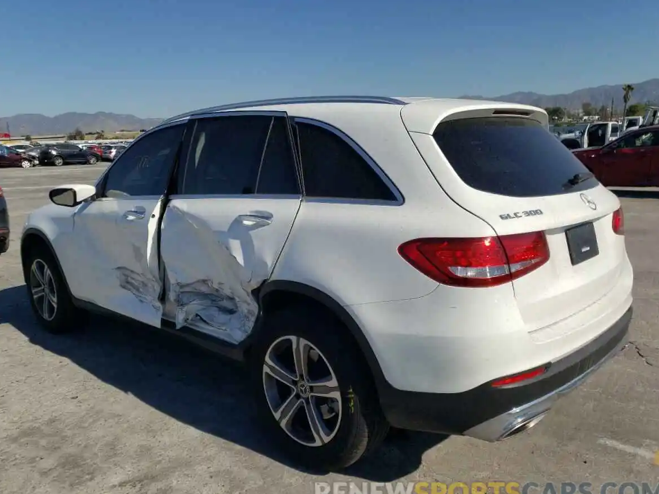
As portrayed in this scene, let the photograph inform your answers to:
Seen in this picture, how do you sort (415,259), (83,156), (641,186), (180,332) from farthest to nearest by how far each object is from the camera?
(83,156) → (641,186) → (180,332) → (415,259)

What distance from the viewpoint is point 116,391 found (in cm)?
390

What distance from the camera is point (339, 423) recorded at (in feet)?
9.00

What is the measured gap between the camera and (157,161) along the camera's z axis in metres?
3.99

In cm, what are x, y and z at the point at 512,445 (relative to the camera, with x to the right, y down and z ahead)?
(99, 108, 314)

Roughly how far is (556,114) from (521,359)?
7802cm

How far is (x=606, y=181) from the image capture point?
1453 cm

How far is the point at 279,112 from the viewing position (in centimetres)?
326

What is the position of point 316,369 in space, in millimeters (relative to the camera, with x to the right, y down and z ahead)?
(-68, 616, 2896)

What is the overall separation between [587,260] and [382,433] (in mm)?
1271

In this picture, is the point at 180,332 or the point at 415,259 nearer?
the point at 415,259

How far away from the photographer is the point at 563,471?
287 cm

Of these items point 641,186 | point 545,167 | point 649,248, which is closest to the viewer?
point 545,167

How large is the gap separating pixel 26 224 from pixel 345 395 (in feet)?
12.1

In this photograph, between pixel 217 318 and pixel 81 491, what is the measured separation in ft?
3.83

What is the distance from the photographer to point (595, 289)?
9.13ft

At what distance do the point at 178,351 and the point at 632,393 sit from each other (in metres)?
3.26

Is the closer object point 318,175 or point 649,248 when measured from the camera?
point 318,175

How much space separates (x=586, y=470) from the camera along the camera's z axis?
113 inches

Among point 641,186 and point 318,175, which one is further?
point 641,186

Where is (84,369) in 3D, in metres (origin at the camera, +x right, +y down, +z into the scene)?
(-1.81, 0.91, 4.27)

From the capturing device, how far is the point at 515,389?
238cm

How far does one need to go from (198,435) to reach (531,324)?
77.7 inches
